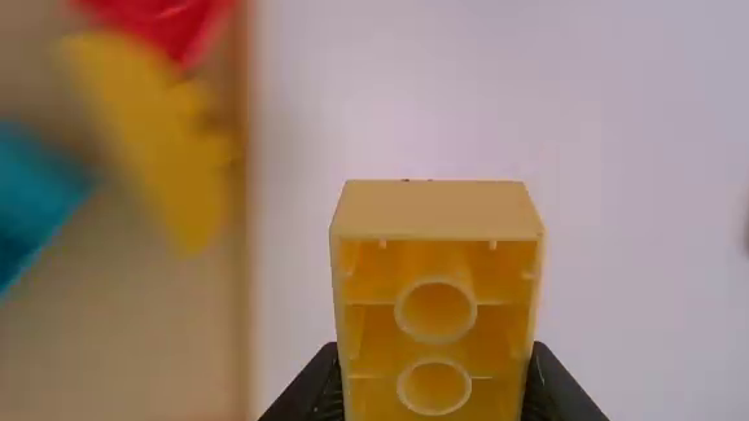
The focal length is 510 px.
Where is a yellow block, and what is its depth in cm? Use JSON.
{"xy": [436, 345], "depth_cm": 8.3}
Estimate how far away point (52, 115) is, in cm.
15.1
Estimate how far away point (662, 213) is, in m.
0.261
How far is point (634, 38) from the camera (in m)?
0.231
